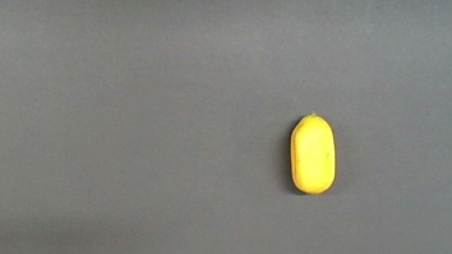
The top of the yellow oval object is 50 millimeters above the table.
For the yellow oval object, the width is 44 millimeters.
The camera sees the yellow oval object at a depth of 521 millimeters.
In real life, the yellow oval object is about 86 millimeters long.
